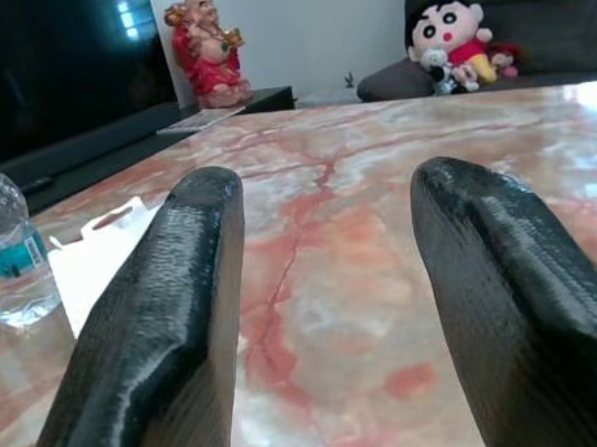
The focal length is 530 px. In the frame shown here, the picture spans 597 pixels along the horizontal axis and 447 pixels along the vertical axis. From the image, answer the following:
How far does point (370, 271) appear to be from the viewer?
39.3 centimetres

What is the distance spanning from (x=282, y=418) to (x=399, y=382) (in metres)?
0.066

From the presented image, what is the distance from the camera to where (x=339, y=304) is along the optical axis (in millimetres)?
363

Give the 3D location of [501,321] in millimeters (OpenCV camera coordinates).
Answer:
(25, 12, 65)

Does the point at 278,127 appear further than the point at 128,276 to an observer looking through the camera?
Yes

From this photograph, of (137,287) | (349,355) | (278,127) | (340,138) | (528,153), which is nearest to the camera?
(137,287)

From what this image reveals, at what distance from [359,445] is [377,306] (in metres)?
0.113

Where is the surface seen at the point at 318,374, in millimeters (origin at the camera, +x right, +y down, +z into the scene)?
(11, 87, 303)

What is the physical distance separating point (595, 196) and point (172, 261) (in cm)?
45.2

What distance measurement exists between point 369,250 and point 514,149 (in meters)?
0.248

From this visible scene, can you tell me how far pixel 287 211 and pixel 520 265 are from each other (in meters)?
0.465

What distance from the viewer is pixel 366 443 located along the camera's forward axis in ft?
0.831

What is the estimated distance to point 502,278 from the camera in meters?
0.064

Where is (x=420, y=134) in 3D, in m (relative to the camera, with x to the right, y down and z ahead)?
(0.154, -0.113, 0.681)

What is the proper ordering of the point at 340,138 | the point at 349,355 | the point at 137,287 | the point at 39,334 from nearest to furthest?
the point at 137,287, the point at 349,355, the point at 39,334, the point at 340,138

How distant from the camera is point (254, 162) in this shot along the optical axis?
2.359ft

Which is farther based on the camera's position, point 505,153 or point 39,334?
point 505,153

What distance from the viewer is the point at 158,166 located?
807 mm

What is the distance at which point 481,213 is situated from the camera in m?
0.071

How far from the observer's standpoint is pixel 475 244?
7.0cm

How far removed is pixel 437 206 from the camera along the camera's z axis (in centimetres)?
8.4

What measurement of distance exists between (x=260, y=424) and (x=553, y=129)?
50.0 cm

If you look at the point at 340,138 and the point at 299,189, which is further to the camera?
the point at 340,138
